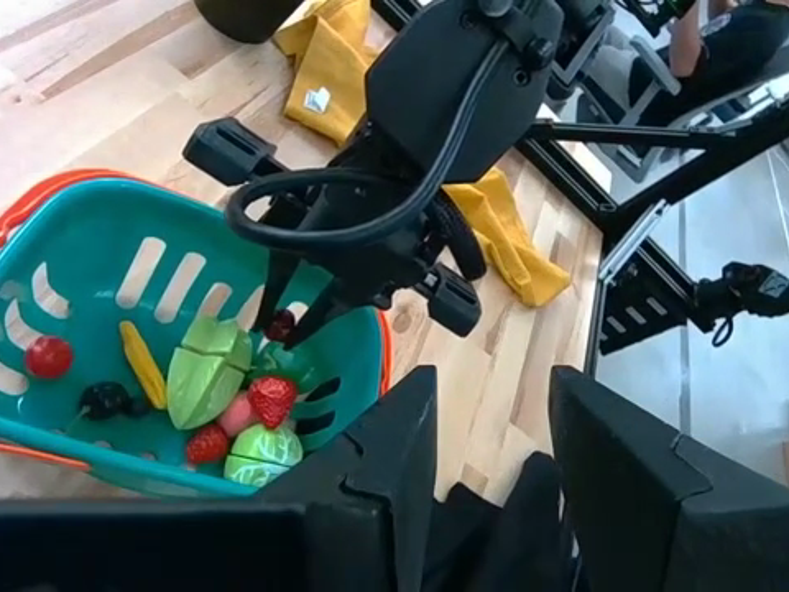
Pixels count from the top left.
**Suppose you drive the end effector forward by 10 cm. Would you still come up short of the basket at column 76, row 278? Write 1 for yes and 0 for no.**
1

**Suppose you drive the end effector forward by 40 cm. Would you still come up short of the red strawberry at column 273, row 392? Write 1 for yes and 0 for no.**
0

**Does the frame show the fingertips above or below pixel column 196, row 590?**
In the frame, the fingertips are above pixel column 196, row 590.

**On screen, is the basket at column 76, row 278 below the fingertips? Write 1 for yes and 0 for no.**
0.

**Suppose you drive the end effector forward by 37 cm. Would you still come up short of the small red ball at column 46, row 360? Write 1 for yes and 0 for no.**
0

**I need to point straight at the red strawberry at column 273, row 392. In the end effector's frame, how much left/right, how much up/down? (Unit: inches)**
It's 5.2 in to the left and 4.9 in down in the gripper's frame.

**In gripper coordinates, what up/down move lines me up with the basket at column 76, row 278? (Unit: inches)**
The TCP, moving up or down in gripper coordinates to center on the basket at column 76, row 278, needs to go 1.9 in down.

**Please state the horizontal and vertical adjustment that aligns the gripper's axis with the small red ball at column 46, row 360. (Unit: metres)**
The alignment correction needed for the small red ball at column 46, row 360 in the gripper's frame is 0.254 m to the left and 0.086 m down.

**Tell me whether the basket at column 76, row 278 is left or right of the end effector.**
My answer: left.

